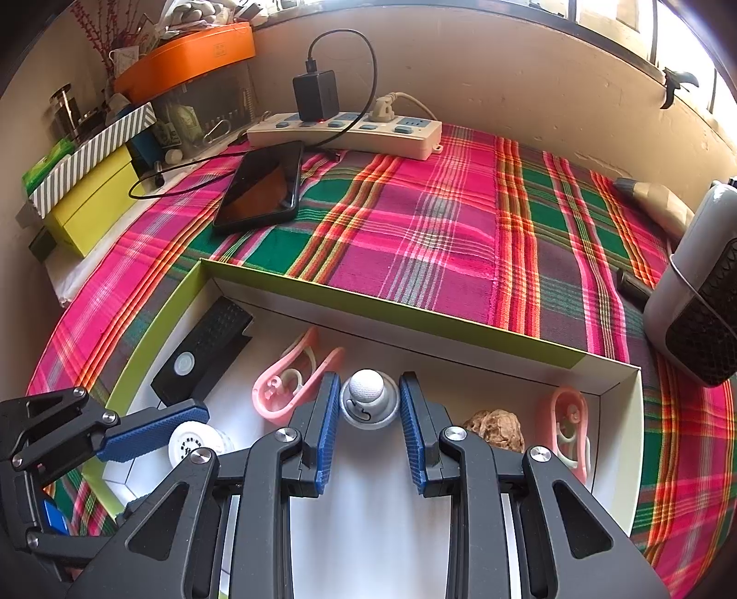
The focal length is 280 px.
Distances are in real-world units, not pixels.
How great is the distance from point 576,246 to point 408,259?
0.148m

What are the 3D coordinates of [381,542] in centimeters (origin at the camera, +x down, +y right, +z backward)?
(9.8, 0.6, -8.9)

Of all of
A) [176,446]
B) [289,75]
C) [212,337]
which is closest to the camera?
[176,446]

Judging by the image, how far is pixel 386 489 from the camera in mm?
103

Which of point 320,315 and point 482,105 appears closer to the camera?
point 320,315

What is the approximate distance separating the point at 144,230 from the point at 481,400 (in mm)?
353

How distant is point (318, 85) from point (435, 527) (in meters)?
0.396

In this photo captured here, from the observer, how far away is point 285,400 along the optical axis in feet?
0.383

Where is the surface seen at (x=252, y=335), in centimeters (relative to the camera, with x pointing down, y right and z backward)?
(1.5, -6.4, -15.0)

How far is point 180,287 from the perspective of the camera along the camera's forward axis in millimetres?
132

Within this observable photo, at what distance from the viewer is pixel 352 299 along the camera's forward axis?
4.84 inches

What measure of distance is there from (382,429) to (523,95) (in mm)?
440

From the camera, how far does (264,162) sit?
0.865 feet

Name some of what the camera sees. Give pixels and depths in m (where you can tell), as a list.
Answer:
- grey heater (695, 300)
- black phone (262, 184): 0.235 m
- walnut (495, 428): 0.092 m
- white ball knob (367, 397): 0.098 m
- charger (315, 96): 0.263 m

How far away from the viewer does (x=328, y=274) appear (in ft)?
0.570

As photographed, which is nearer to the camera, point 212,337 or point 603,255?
point 212,337

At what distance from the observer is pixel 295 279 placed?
126 millimetres

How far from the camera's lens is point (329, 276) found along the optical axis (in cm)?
17.3
